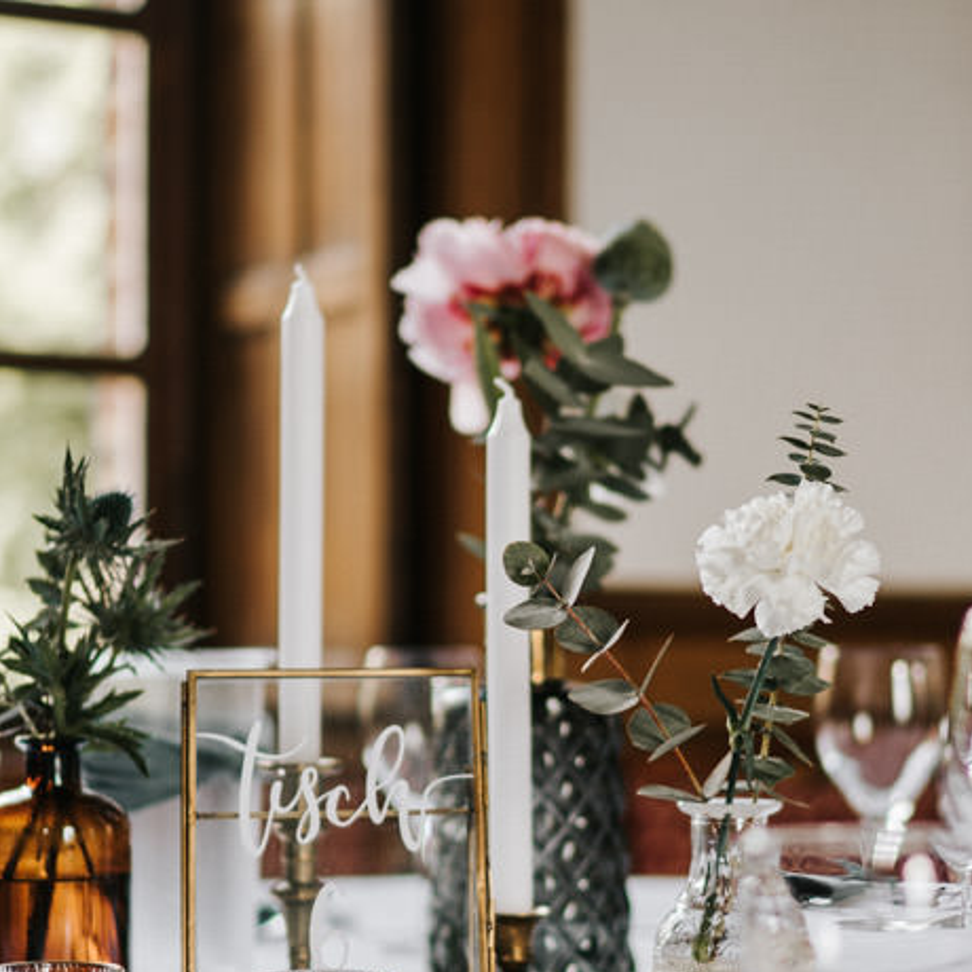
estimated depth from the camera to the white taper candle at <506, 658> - 5 ft
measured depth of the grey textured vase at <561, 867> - 5 ft
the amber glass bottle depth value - 4 ft
